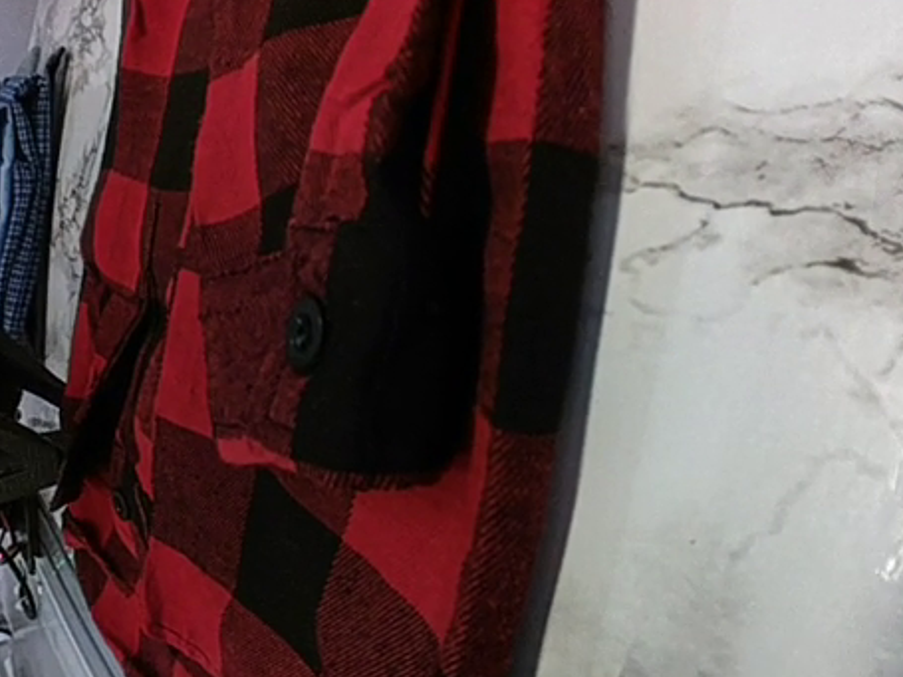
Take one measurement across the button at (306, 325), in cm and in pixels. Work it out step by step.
True size: about 1.2 cm
Opposite edges: (306, 298), (306, 374)
Size in the image = 374 - 298 = 76 px
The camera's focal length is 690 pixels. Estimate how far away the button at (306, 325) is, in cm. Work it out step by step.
Depth = focal length * true size / size in the image = 690 * 1.2 / 76 = 10.9 cm
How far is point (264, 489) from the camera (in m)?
0.158
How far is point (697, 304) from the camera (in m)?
0.085
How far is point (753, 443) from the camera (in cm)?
8.0
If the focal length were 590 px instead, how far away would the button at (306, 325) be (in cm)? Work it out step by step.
Depth = focal length * true size / size in the image = 590 * 1.2 / 76 = 9.3 cm
